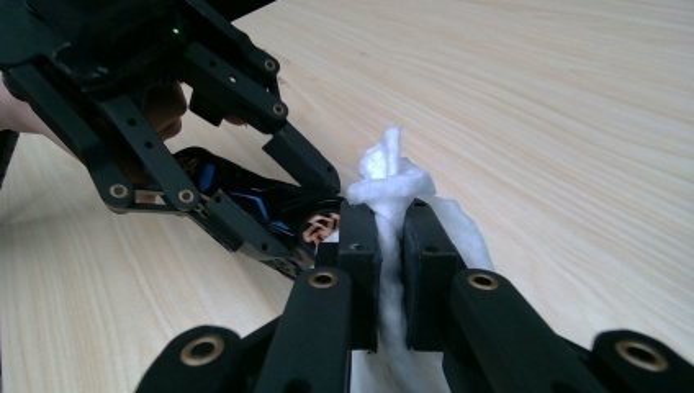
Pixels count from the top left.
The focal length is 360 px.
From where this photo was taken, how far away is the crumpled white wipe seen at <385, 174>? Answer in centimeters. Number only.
10.4
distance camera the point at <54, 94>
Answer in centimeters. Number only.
12.1
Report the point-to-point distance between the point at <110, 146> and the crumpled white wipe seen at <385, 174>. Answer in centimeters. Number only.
10.6
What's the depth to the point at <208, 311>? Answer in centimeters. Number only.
19.8
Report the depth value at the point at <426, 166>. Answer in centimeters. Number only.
24.0
